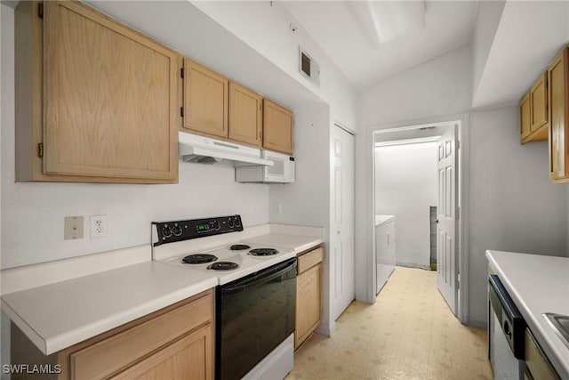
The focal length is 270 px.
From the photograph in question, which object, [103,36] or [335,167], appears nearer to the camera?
[103,36]

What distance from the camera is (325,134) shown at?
8.21 ft

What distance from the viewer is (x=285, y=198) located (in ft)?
8.88

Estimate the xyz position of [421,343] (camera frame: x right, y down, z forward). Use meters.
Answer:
(1.19, 1.34, 2.34)

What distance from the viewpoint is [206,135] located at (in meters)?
1.74

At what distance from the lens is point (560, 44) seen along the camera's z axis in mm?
1453

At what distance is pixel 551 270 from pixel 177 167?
2300 mm

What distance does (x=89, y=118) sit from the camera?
1159 mm

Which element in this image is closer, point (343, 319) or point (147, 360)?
point (147, 360)

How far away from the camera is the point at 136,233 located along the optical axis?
5.30 feet

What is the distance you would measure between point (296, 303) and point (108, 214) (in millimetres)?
1444

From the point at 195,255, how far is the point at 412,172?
4.14 metres

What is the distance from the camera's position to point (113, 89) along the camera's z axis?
124 centimetres

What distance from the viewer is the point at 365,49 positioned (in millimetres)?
2455

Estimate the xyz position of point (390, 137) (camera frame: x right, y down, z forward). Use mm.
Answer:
(1631, -805, 4129)

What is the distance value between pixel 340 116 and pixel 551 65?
5.00 feet

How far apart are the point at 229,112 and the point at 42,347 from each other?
60.4 inches

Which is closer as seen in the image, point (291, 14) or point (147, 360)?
point (147, 360)

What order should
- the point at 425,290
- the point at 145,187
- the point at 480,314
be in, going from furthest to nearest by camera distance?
the point at 425,290 → the point at 480,314 → the point at 145,187

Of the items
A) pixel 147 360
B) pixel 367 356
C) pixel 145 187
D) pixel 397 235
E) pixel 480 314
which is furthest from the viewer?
pixel 397 235

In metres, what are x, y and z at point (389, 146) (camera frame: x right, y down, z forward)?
(1.87, -0.77, 4.77)

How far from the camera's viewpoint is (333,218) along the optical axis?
2600 millimetres

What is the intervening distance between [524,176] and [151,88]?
3.06 metres
